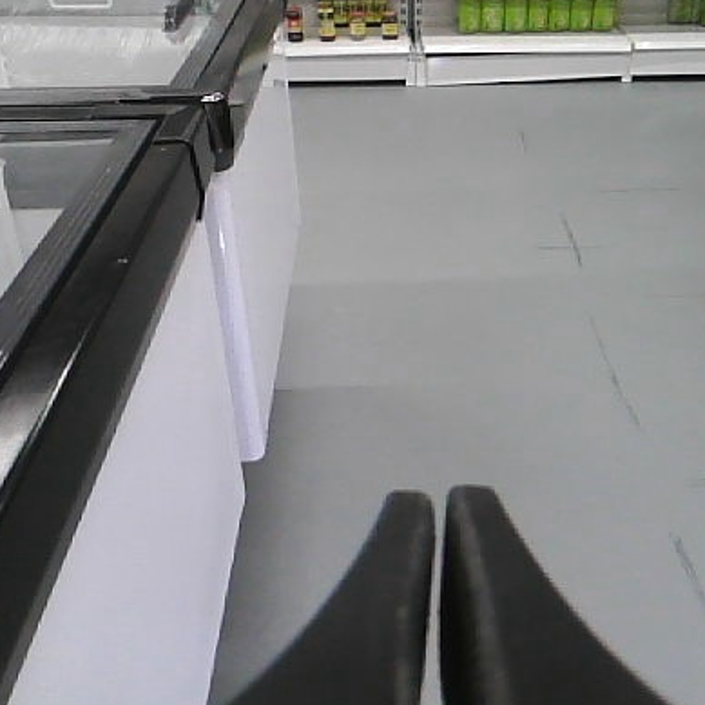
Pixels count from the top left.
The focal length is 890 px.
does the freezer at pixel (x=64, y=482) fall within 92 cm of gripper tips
yes
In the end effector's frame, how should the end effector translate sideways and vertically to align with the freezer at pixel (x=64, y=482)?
left 20.1 cm, then down 18.8 cm
